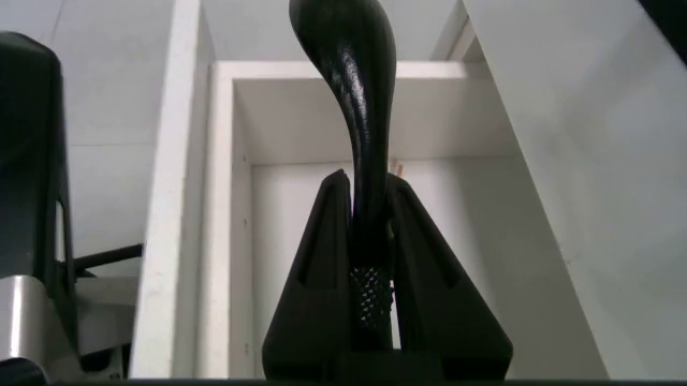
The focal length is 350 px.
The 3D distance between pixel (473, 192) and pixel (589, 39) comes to 24.6 cm.
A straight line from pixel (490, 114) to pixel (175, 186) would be 30.0 cm long.
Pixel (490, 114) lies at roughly 35.3 cm from the camera.
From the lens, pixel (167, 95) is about 21.4 cm away.
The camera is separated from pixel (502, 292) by 35.2 cm.
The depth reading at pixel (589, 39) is 16.1 cm.
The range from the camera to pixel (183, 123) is 20.9 cm.
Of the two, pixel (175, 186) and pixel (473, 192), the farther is pixel (473, 192).
